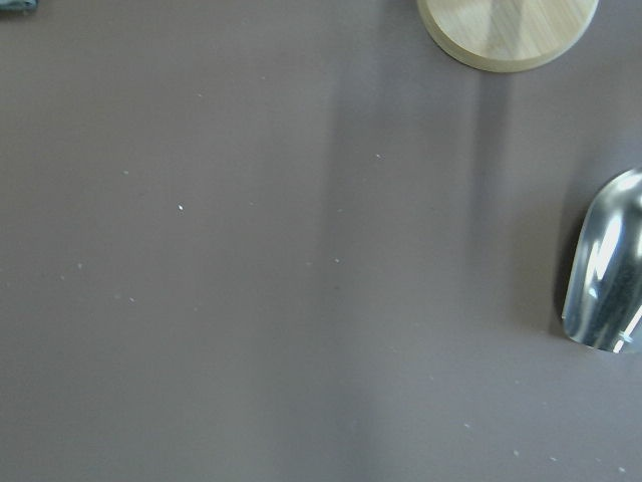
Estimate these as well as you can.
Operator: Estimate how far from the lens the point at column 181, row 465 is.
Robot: Estimated at 39.0cm.
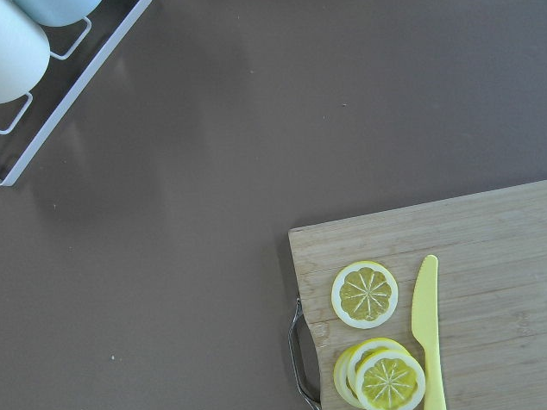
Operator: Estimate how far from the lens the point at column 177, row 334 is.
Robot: Estimated at 37.4cm.
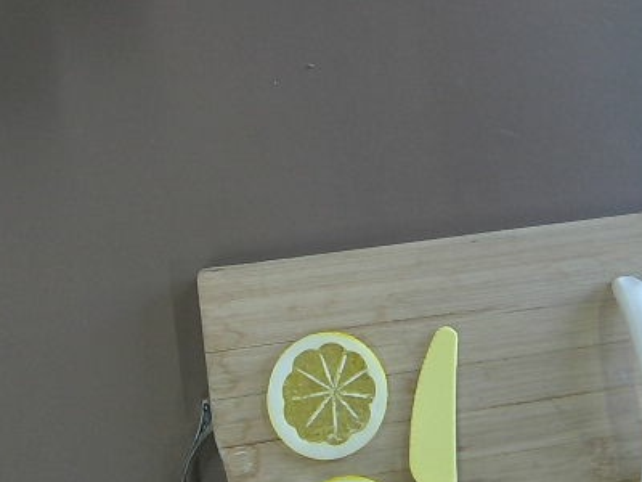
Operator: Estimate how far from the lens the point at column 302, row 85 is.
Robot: Estimated at 39.8cm.
